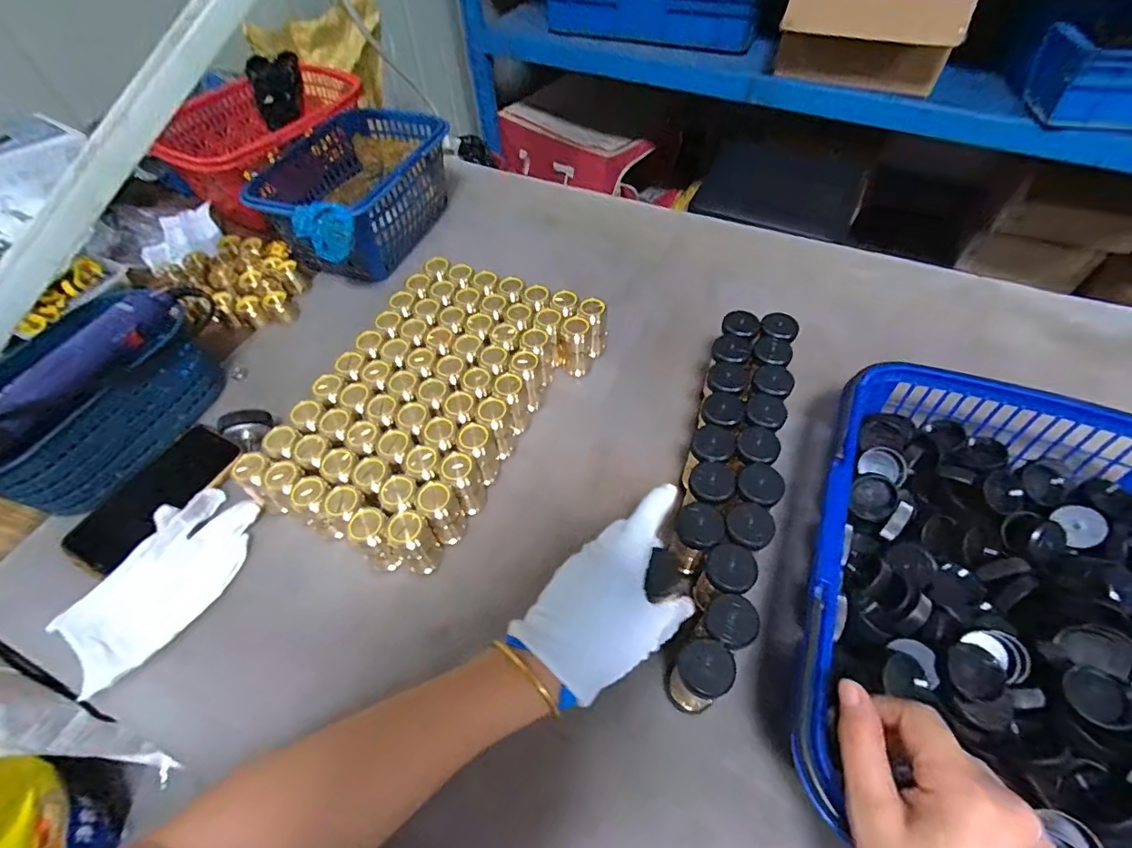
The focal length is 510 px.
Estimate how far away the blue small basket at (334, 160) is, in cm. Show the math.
Edge pixels: (240, 195), (447, 195)
Physical size ≈ 27.4 cm
Size in the image = 447 - 240 = 207 px
Depth = focal length × physical size / size in the image = 510 × 27.4 / 207 = 67.5 cm
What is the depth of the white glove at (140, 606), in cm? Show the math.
Edge pixels: (258, 507), (77, 697)
Physical size ≈ 22.0 cm
Size in the image = √((258 - 77)² + (697 - 507)²) = 262 px
Depth = focal length × physical size / size in the image = 510 × 22.0 / 262 = 42.8 cm
